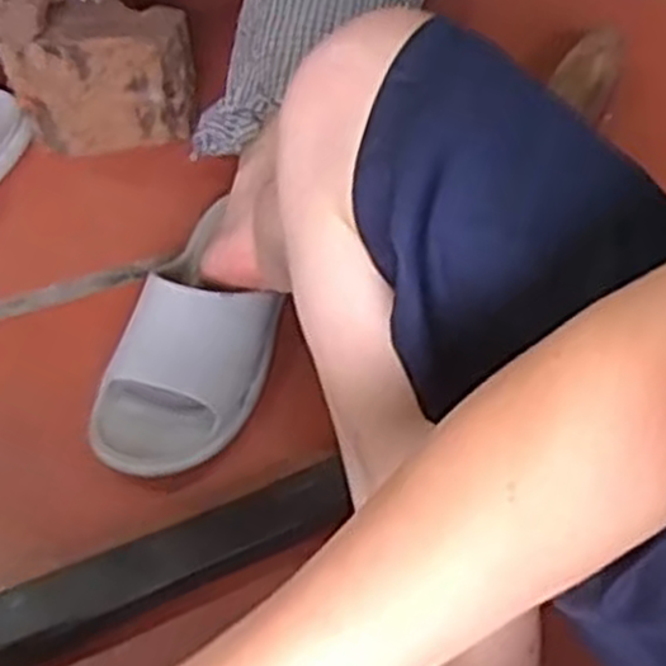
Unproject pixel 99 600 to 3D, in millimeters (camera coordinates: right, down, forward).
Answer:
(-146, 166, 633)

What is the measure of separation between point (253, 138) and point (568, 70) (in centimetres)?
28.8

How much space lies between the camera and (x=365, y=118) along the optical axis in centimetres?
43.0

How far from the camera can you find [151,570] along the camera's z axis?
64.3 cm

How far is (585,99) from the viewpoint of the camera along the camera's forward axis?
2.795 feet

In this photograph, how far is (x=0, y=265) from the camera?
2.753ft

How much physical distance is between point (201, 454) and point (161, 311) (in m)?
0.102

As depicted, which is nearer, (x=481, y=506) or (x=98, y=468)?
(x=481, y=506)

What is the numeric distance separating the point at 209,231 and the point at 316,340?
28.9 cm

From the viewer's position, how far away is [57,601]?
629 millimetres

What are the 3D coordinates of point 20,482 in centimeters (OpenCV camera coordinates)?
(-21.8, 10.4, 70.1)

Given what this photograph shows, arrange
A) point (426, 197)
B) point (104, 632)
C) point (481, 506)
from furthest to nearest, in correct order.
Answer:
point (104, 632), point (426, 197), point (481, 506)

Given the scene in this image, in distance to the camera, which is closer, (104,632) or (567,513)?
(567,513)

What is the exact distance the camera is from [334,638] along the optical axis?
1.008ft

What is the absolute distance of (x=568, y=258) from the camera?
417 mm

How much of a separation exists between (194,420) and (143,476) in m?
0.050

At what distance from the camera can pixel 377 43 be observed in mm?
441

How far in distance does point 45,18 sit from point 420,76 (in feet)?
1.375

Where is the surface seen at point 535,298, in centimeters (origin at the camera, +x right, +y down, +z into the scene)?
(8.4, -1.5, 41.5)

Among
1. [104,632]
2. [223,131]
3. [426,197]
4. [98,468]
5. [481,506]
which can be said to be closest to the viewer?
[481,506]

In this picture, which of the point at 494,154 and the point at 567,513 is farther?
the point at 494,154

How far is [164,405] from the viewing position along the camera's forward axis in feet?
2.259

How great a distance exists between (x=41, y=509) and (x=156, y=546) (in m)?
0.097
